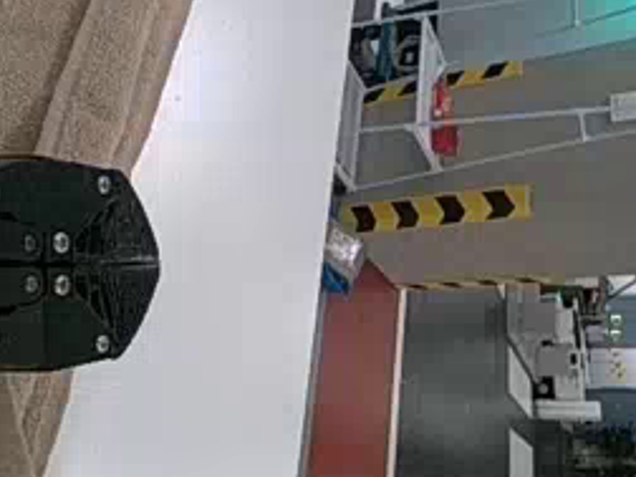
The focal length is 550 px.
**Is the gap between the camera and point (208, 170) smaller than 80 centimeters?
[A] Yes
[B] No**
A

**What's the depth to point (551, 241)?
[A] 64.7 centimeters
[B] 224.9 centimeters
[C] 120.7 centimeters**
B

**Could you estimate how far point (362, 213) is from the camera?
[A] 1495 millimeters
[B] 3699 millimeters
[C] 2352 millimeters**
C

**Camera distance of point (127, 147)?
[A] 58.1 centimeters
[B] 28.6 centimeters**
B

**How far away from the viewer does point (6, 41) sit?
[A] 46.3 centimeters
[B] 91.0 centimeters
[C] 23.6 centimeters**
C

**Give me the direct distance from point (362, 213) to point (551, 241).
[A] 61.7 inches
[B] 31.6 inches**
B

